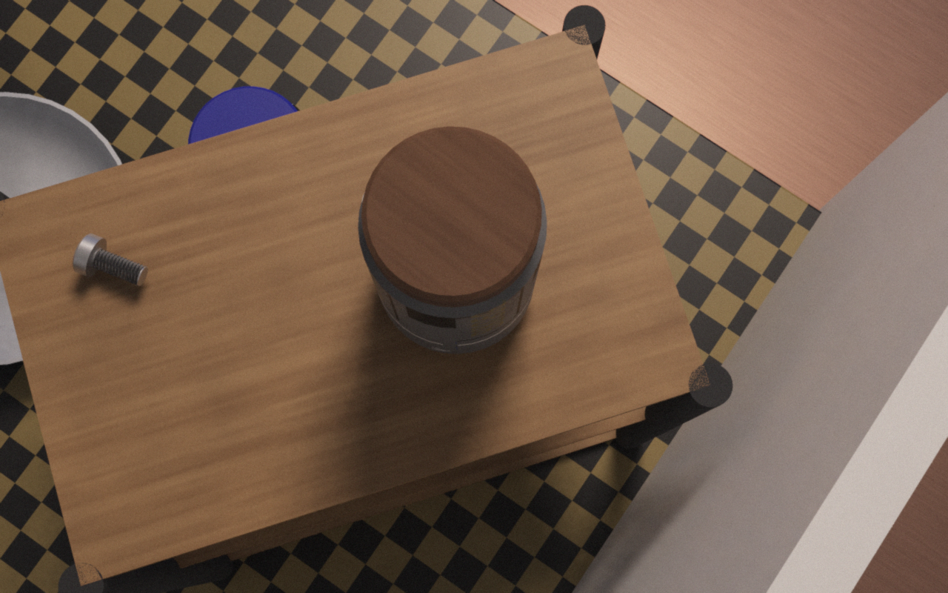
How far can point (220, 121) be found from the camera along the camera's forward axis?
81.1 centimetres

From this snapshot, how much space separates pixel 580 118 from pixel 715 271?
33.5 cm

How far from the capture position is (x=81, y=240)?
578mm

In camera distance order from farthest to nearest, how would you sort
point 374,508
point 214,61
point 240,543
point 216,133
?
point 214,61
point 374,508
point 216,133
point 240,543

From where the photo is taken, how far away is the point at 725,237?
91.6cm

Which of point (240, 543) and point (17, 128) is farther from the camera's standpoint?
point (17, 128)

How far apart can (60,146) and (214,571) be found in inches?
12.69

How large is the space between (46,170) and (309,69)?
0.660 feet

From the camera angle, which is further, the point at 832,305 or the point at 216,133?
the point at 216,133

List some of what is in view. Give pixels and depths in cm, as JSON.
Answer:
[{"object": "bolt", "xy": [105, 261], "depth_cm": 58.2}]

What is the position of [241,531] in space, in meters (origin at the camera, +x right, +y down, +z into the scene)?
(-0.104, 0.105, 0.573)

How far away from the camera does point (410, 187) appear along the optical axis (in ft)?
1.541

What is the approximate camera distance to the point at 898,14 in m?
1.877

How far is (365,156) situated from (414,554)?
14.38 inches

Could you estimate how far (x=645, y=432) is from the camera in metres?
0.764

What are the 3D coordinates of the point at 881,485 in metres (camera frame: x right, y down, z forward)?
(0.119, 0.055, 0.375)

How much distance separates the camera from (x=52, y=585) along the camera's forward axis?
2.866ft

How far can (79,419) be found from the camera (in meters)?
0.582
